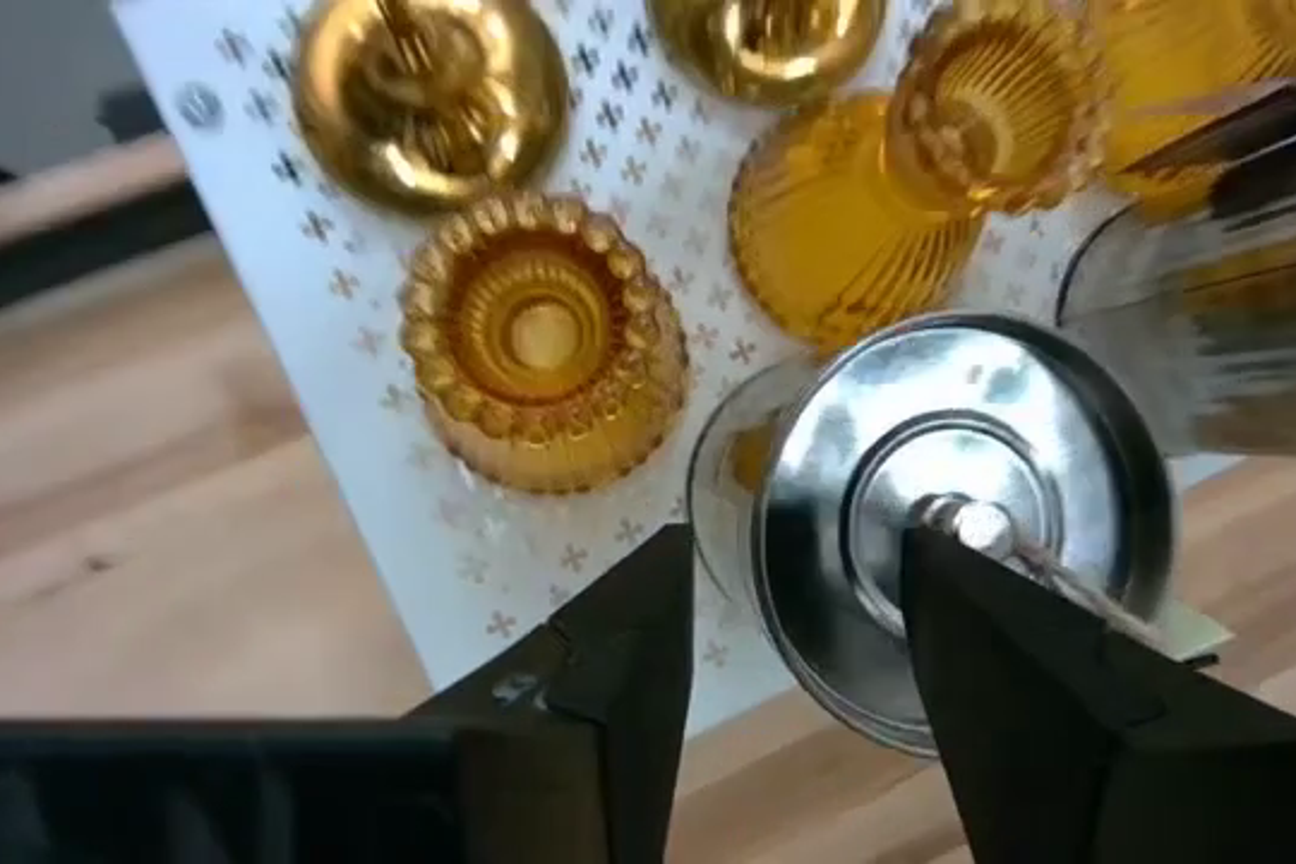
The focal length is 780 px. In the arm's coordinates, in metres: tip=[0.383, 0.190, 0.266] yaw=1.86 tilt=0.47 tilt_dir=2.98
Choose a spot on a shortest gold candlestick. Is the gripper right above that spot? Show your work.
Shortest gold candlestick: at (543, 337)
Going straight down, the gripper lands at: (759, 560)
Error right in the picture ~ -0.038 m
Error up in the picture ~ 0.045 m
Picture right, in the arm's axes = (cos(yaw), sin(yaw)) = (cos(1.86), sin(1.86)) = (-0.285, 0.958)
Picture up, in the arm's axes = (-sin(yaw), cos(yaw)) = (-0.958, -0.285)
Move = error right * picture right + error up * picture up = -0.038 * (-0.285, 0.958) + 0.045 * (-0.958, -0.285) = (-0.032, -0.049) m
Goal = tip + move = (0.383, 0.190) + (-0.032, -0.049) = (0.351, 0.141) m
Distance to move = sqrt((-0.032)**2 + (-0.049)**2) = 0.059 m
Lined up (within 0.02 m)? 0.059 >= 0.02, so no
